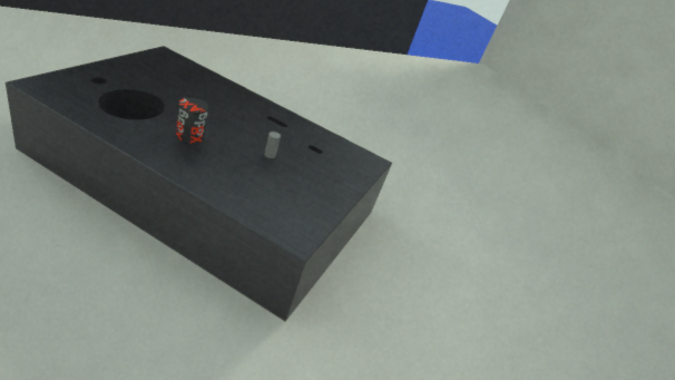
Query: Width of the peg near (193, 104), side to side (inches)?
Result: 0.6 inches.
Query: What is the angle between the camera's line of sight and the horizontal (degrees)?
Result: 35°.
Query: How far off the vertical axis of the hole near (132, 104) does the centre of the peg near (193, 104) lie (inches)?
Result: 1.8 inches.
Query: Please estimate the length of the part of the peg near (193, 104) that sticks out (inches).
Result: 0.8 inches.
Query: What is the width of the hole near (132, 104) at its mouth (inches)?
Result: 1.5 inches.
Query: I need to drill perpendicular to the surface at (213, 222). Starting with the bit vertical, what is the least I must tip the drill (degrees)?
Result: 90°.
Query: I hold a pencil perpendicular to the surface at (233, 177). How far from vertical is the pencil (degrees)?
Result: 0°.
